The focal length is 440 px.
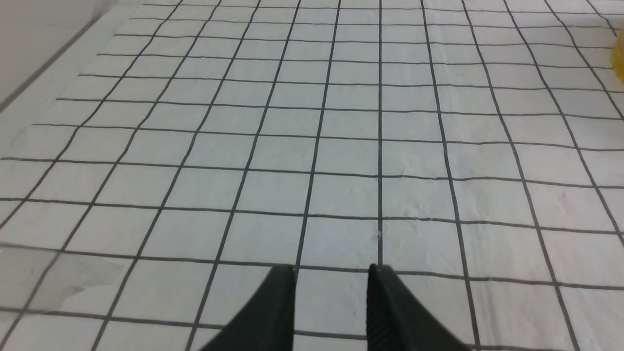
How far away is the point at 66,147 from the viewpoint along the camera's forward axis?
0.342 meters

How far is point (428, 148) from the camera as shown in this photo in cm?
33.1

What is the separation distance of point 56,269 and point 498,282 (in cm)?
25.3

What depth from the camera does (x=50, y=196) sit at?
303mm

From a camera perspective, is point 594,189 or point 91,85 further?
point 91,85

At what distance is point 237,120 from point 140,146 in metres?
0.078

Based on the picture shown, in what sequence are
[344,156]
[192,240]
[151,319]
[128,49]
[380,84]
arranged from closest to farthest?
[151,319] < [192,240] < [344,156] < [380,84] < [128,49]

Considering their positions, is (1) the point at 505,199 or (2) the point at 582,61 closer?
(1) the point at 505,199

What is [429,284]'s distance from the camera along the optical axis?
245 millimetres

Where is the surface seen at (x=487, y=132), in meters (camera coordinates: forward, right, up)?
(0.345, 0.134, 0.038)

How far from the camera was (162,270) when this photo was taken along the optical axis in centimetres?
25.6

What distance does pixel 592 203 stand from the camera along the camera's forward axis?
28.8 cm

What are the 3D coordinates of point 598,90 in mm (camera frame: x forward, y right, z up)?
(384, 246, 79)

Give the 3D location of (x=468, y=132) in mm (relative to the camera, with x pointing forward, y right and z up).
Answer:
(345, 120, 38)

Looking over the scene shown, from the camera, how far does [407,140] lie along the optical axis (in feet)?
1.114

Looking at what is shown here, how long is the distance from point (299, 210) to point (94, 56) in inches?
12.03

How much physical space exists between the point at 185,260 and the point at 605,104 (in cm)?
35.4

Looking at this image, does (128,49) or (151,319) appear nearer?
(151,319)

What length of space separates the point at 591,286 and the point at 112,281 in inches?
10.50

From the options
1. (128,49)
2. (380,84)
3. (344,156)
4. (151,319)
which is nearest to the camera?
(151,319)

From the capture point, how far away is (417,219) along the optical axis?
281mm

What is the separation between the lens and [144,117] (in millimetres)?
369

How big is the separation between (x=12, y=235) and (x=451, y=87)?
0.352 meters
